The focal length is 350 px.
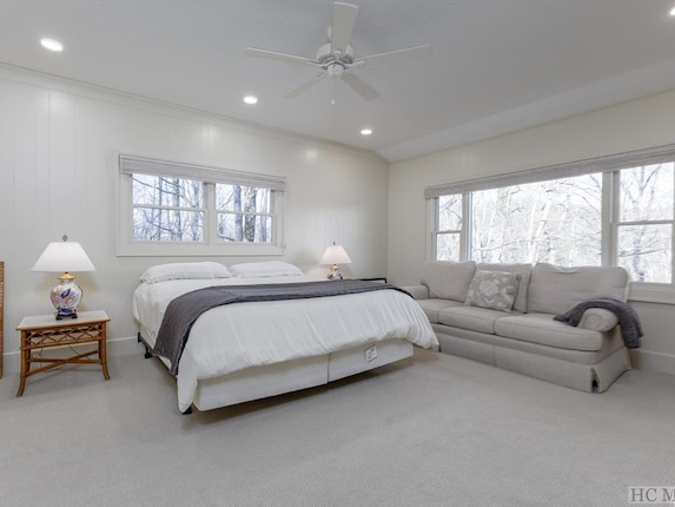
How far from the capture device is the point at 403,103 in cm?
383

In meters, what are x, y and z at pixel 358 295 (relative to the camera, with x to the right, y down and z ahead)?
(0.17, 0.35, 2.90)

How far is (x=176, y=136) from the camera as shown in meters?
3.90

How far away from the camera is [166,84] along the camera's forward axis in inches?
132

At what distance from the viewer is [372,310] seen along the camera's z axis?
9.37ft

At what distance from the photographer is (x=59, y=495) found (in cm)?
153

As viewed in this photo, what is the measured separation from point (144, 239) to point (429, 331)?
313 centimetres

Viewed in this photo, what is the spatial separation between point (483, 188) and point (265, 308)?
3514 millimetres

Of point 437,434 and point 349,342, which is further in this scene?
point 349,342

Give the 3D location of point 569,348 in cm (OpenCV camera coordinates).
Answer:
(188, 77, 288)

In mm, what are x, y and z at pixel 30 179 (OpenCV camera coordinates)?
(-2819, -674, 3121)

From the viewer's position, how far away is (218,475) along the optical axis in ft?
5.57

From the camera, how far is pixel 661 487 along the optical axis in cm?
168

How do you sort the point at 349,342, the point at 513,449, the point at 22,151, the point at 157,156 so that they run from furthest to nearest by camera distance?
the point at 157,156 > the point at 22,151 > the point at 349,342 > the point at 513,449

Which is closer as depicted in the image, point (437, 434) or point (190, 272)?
point (437, 434)

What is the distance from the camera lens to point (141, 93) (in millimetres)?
3568

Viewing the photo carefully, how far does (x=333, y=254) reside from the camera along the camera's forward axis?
4.93m

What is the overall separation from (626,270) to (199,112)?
4.70 metres

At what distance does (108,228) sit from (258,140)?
2.06m

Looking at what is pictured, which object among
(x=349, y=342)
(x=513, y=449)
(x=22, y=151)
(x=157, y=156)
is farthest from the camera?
(x=157, y=156)

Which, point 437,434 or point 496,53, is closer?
point 437,434

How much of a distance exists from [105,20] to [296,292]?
2.38 meters

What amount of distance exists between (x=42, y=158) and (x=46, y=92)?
2.03ft
